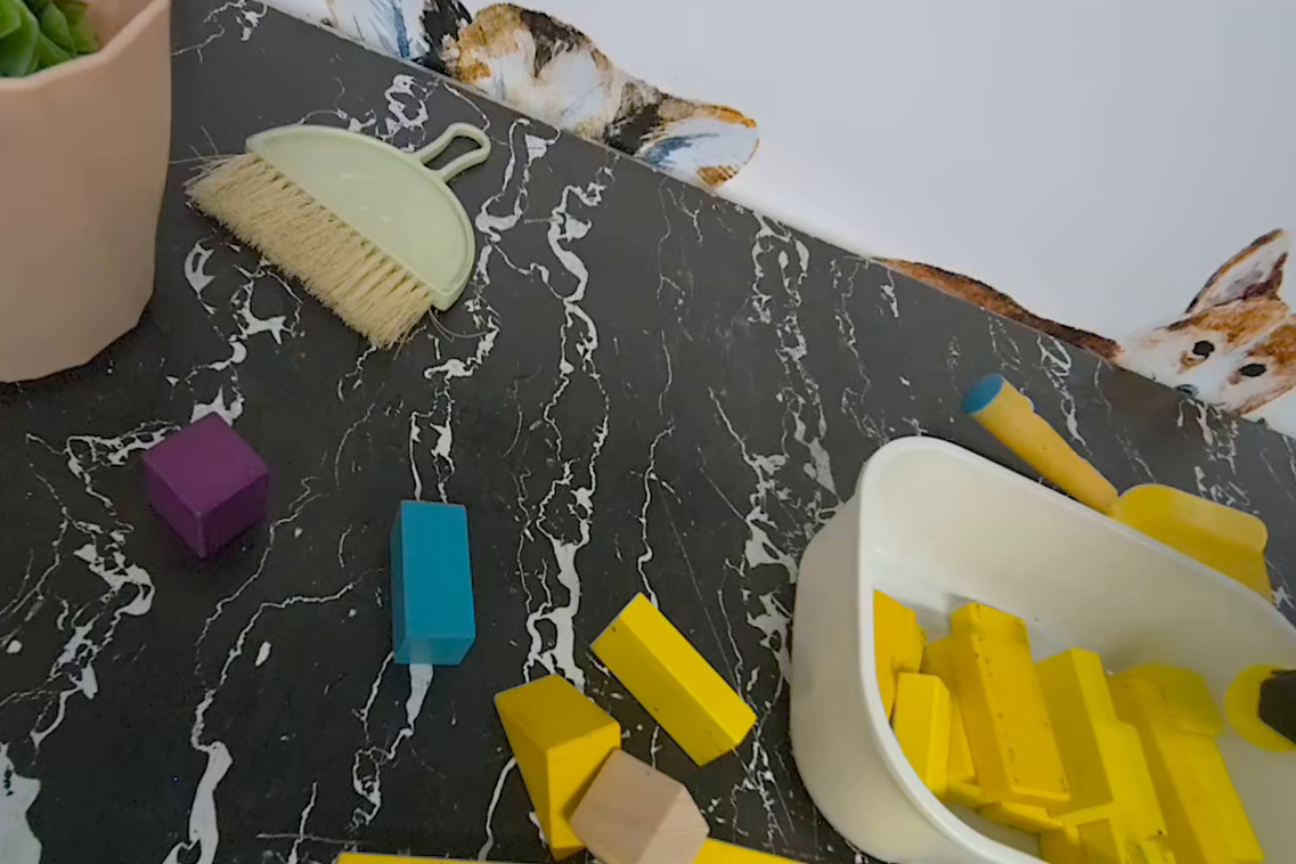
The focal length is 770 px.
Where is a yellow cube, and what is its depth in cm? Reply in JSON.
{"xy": [644, 652], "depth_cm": 28.1}
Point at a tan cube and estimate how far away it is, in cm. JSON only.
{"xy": [637, 818], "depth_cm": 23.9}
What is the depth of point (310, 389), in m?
0.319
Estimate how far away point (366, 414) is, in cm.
32.2
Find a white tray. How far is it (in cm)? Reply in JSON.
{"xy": [940, 534], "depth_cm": 35.1}
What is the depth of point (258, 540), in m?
0.282
